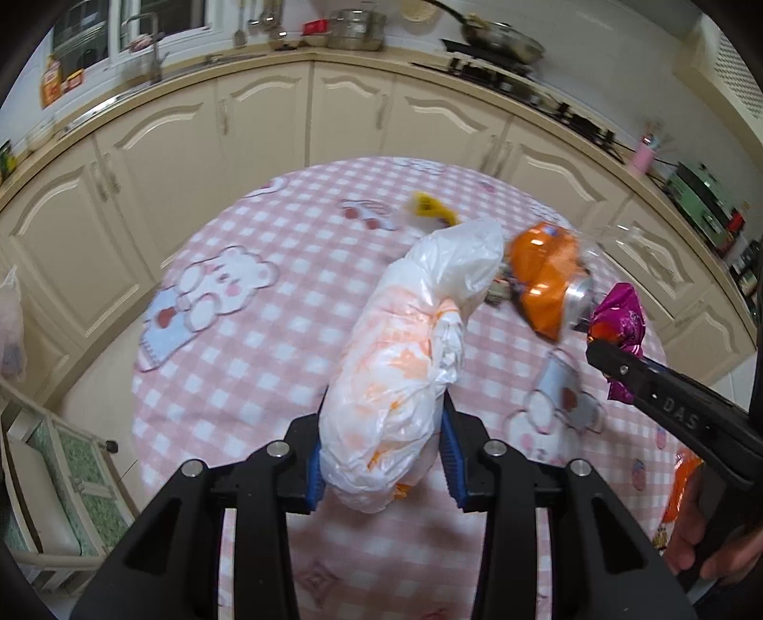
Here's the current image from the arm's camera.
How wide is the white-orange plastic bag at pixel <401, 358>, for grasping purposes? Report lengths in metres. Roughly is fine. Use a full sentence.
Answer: The estimated width of the white-orange plastic bag at pixel <401, 358> is 0.04 metres.
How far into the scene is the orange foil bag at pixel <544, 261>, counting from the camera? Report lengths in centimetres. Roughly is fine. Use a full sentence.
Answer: The z-distance from the camera to the orange foil bag at pixel <544, 261> is 22 centimetres.
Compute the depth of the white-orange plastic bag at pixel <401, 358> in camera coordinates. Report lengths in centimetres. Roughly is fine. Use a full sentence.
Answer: The camera sees the white-orange plastic bag at pixel <401, 358> at a depth of 9 centimetres.
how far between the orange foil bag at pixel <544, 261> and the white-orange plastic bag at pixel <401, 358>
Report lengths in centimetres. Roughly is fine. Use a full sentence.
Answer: In the real scene, the orange foil bag at pixel <544, 261> and the white-orange plastic bag at pixel <401, 358> are separated by 20 centimetres, point to point.
